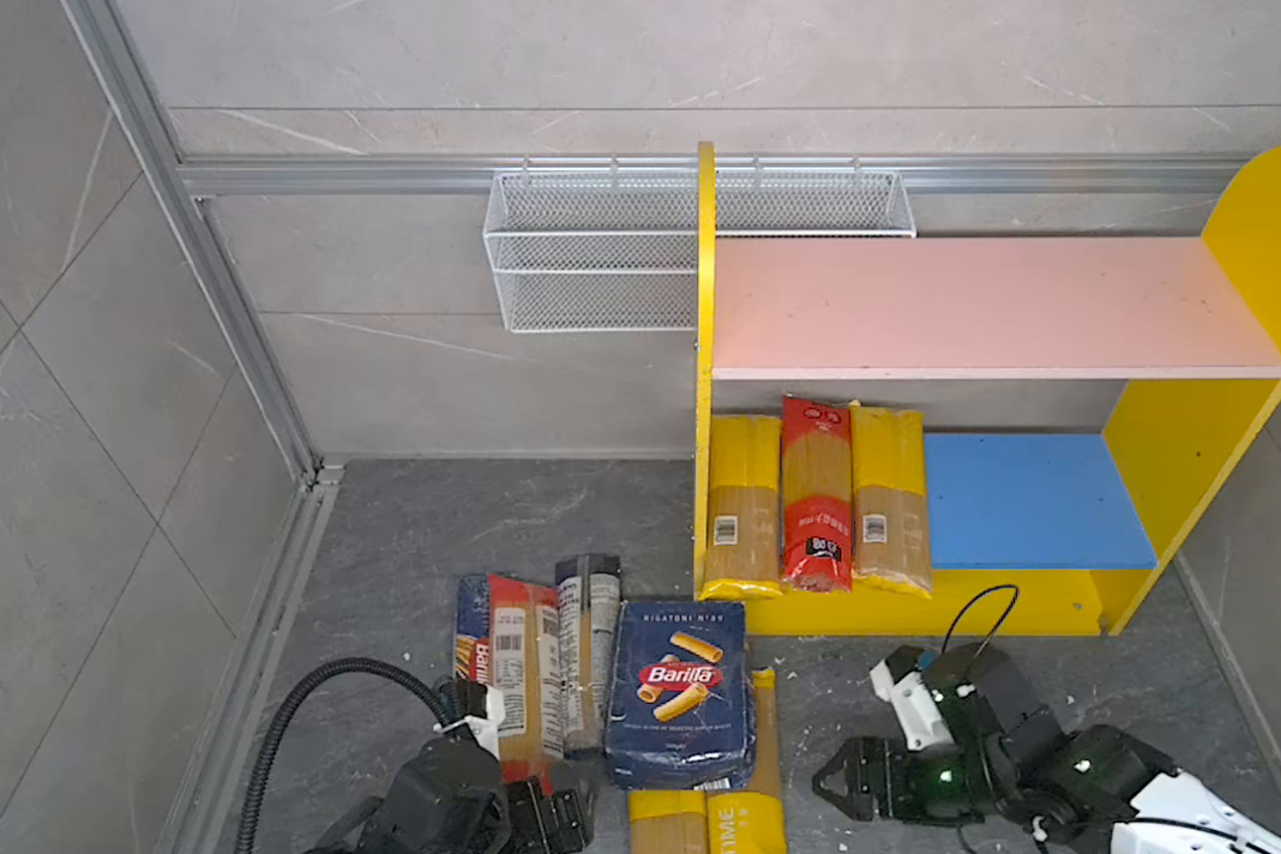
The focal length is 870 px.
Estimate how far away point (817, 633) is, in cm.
105.0
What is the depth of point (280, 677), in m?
1.014
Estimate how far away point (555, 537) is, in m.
1.150
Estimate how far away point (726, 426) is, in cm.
102.9
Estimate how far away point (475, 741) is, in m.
0.593
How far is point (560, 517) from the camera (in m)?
1.167
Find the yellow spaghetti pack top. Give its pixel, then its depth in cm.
(744, 457), 99.7 cm
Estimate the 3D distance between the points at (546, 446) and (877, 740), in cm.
71.6
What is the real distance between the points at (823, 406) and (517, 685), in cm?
48.4
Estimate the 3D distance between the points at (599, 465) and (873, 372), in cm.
56.0
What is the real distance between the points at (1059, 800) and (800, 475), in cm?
49.0
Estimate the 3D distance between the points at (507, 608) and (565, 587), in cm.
8.0
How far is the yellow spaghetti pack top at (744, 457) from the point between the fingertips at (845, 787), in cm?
38.4
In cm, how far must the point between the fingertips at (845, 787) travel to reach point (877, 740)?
10.6
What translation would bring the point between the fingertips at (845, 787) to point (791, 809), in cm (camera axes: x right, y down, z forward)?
-3.6, 5.5, 11.1
